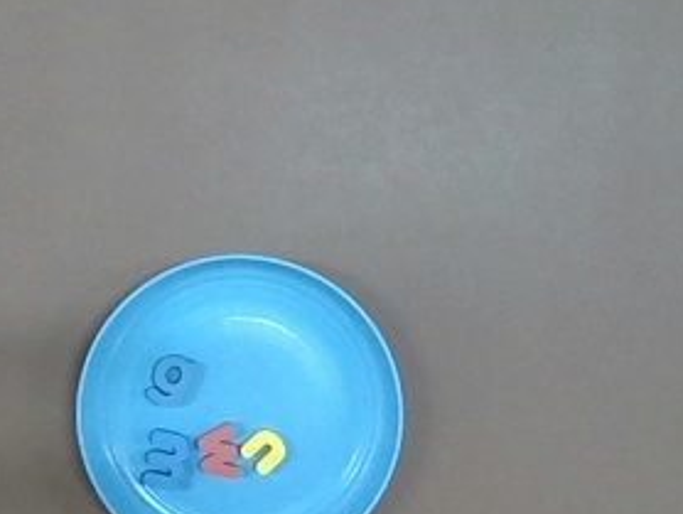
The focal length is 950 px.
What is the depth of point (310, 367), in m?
0.585
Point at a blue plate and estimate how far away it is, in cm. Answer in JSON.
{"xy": [237, 399], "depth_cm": 58.9}
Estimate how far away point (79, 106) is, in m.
0.576
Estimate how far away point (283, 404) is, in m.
0.589
